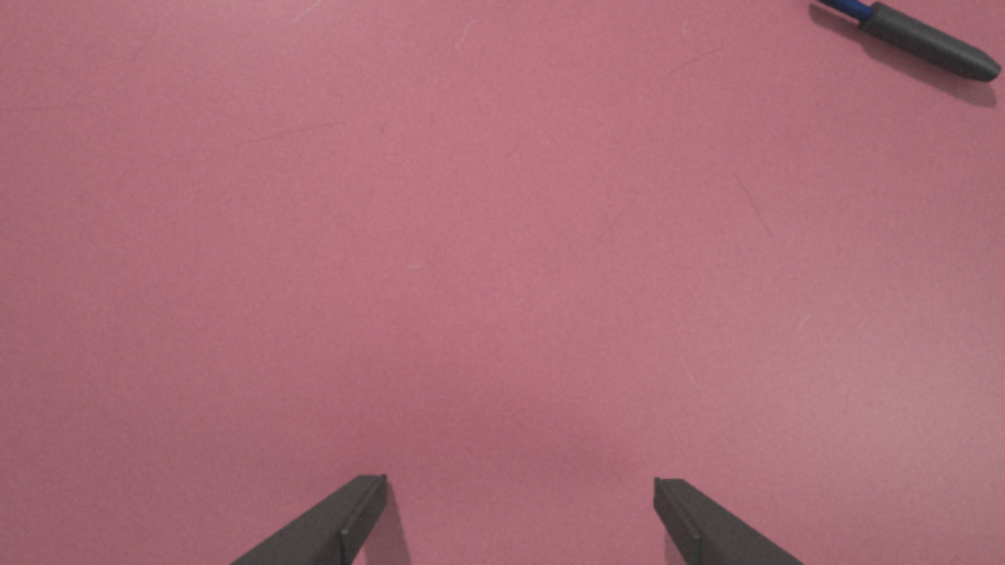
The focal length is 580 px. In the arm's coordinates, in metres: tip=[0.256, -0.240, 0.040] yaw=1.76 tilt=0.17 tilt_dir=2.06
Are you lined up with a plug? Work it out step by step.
Plug: pixel (919, 40)
Where the gripper would land: (514, 481)
Gap right in the picture ≈ 0.110 m
Gap up in the picture ≈ 0.116 m
Picture right, in the arm's axes = (cos(yaw), sin(yaw)) = (cos(1.76), sin(1.76)) = (-0.188, 0.982)
Picture up, in the arm's axes = (-sin(yaw), cos(yaw)) = (-0.982, -0.188)
Move = gap right × picture right + gap up × picture up = 0.110 × (-0.188, 0.982) + 0.116 × (-0.982, -0.188) = (-0.135, 0.086) m
Goal = tip + move = (0.256, -0.240) + (-0.135, 0.086) = (0.121, -0.154) m
Distance to move = √((-0.135)² + 0.086²) = 0.160 m
Lined up (within 0.02 m)? 0.160 ≥ 0.02, so no
